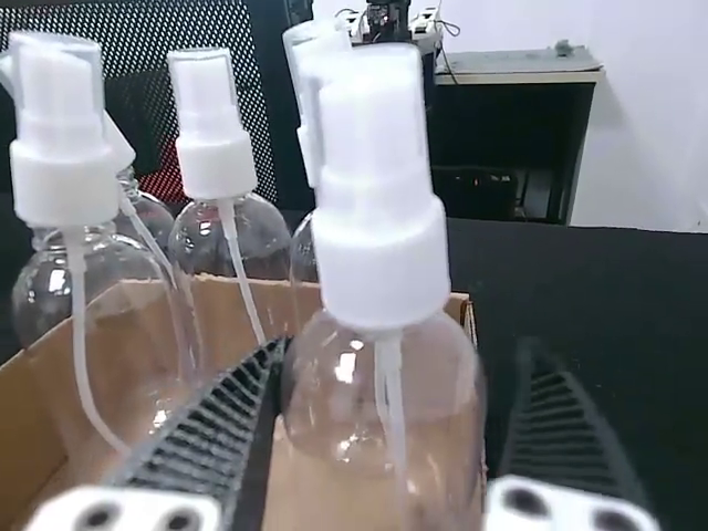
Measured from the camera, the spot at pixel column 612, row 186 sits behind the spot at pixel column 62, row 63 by 1480mm.
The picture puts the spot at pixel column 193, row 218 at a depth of 157mm.
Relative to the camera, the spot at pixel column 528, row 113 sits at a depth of 1534mm.
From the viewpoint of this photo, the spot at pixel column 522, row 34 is 1672mm away.
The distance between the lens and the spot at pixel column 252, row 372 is 112mm.
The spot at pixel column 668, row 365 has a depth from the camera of 223mm.
